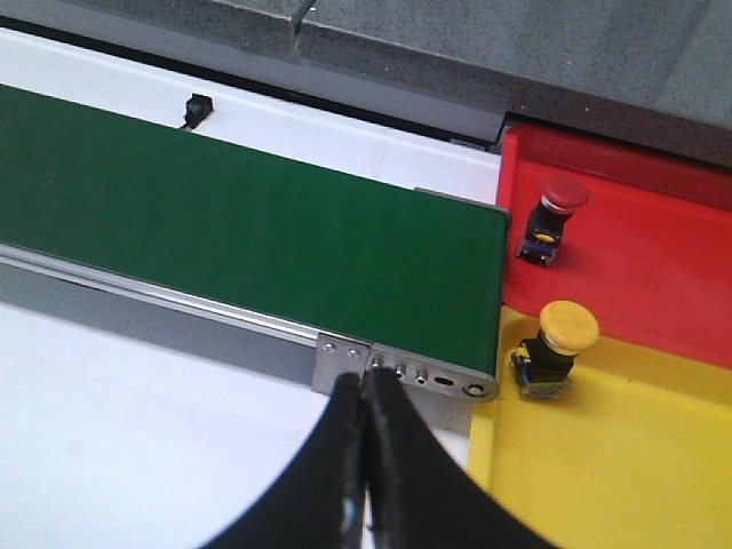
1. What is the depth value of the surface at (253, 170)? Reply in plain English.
It's roughly 0.432 m from the lens.
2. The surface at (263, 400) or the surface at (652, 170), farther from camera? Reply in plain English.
I'd go with the surface at (652, 170).
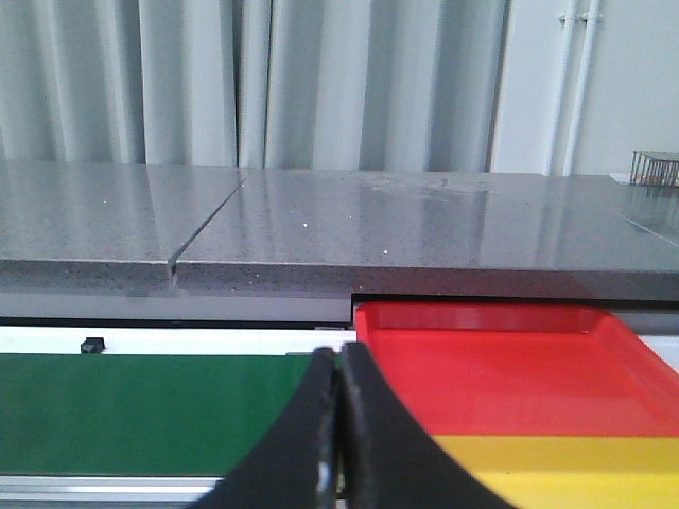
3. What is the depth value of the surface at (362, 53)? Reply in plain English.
It's roughly 1.209 m from the lens.
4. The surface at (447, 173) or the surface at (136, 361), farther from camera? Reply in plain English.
I'd go with the surface at (447, 173).
